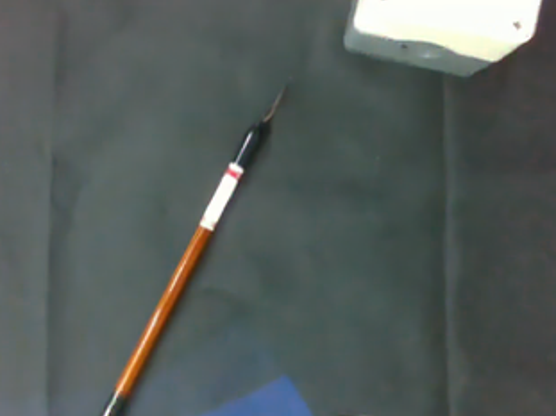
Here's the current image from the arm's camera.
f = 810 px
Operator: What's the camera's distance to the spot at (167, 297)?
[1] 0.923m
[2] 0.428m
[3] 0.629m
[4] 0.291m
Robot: 2
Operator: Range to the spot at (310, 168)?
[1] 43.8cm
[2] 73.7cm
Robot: 1
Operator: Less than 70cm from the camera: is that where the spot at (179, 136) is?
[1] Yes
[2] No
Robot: 1
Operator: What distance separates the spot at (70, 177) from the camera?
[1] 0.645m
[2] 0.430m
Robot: 2
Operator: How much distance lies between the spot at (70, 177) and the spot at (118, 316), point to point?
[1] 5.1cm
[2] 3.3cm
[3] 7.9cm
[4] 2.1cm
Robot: 3
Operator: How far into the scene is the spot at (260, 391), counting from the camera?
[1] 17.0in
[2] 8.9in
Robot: 1
